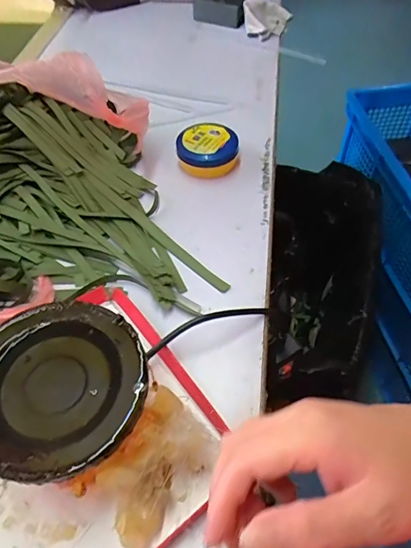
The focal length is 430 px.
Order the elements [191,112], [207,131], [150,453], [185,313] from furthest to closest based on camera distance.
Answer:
[191,112], [207,131], [185,313], [150,453]

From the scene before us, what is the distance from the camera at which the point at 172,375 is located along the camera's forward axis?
356mm

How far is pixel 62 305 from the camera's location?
1.000 feet

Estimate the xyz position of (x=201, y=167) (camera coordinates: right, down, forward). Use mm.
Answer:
(-4, -123, 496)

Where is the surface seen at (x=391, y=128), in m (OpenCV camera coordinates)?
(0.499, -0.389, 1.152)

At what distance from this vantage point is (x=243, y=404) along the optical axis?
1.125 ft

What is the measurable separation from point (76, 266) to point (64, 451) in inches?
8.60

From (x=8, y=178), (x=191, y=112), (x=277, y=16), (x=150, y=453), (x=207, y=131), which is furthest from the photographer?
(x=277, y=16)

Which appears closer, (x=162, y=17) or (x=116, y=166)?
(x=116, y=166)

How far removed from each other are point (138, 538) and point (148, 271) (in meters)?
0.22

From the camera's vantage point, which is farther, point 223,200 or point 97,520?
point 223,200

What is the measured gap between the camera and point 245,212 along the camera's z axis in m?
0.47

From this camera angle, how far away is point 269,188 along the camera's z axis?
1.639ft

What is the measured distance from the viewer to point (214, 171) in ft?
1.62

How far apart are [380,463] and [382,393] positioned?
1.00 metres

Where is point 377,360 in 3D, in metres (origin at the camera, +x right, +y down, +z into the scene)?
(0.450, 0.227, 1.128)

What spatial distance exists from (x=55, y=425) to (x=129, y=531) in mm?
83

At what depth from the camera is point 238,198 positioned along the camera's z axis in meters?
0.48

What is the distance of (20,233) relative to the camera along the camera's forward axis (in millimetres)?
442

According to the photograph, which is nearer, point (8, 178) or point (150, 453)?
point (150, 453)

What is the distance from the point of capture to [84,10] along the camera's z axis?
0.80m

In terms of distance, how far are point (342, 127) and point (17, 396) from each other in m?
1.19

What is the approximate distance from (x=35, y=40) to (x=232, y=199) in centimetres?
57.5
